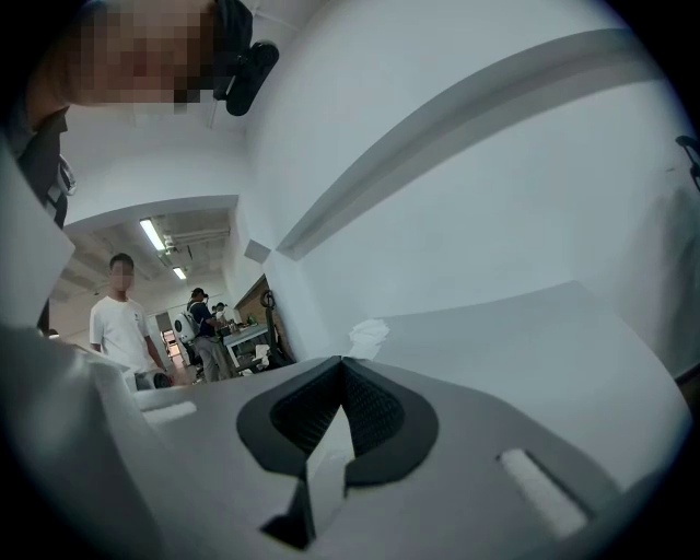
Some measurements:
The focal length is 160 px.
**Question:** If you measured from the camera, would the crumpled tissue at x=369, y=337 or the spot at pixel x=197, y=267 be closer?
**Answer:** the crumpled tissue at x=369, y=337

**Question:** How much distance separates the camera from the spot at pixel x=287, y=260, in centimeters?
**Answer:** about 140.7 centimeters

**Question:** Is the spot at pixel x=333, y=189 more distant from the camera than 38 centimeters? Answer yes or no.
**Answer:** yes

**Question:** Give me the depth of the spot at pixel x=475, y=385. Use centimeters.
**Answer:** about 24.7 centimeters

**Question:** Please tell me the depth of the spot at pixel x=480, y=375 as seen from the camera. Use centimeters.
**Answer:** about 26.1 centimeters

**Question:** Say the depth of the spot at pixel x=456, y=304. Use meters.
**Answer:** about 0.630 meters

